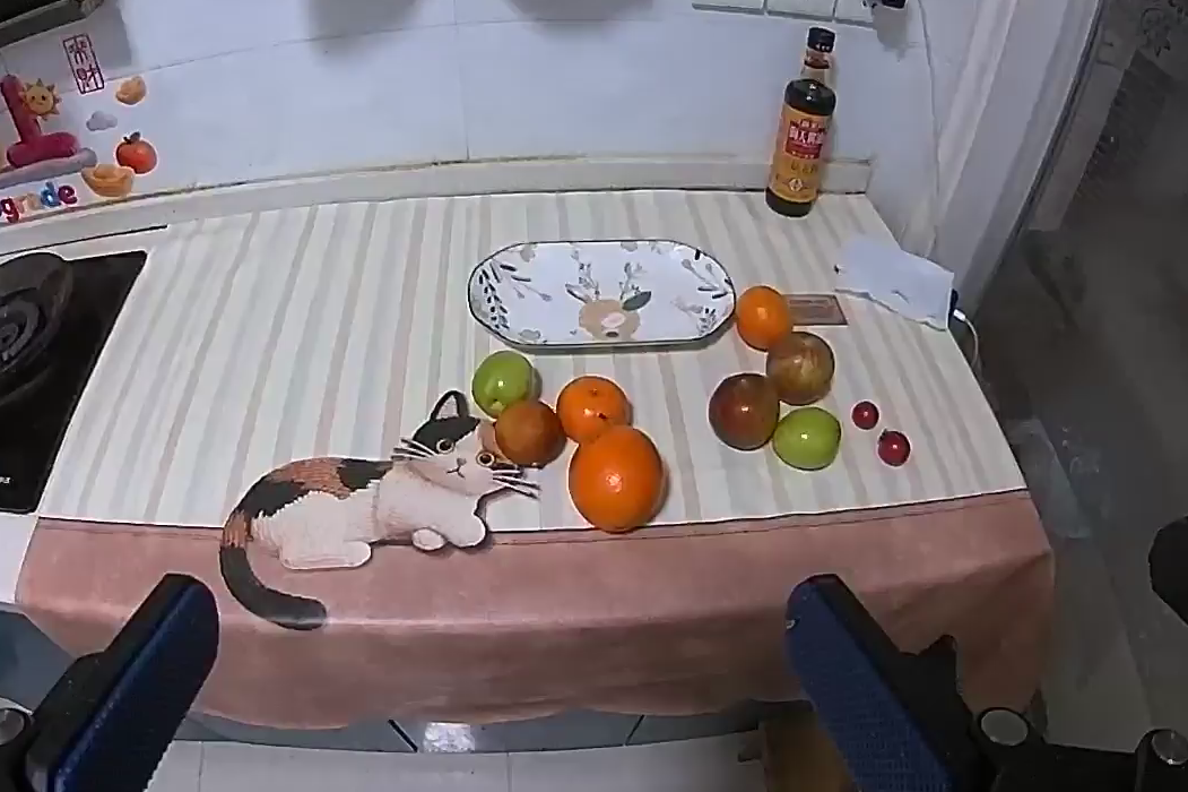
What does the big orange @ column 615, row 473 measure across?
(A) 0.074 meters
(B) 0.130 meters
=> A
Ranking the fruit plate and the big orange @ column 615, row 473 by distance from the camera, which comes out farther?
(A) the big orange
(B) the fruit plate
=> B
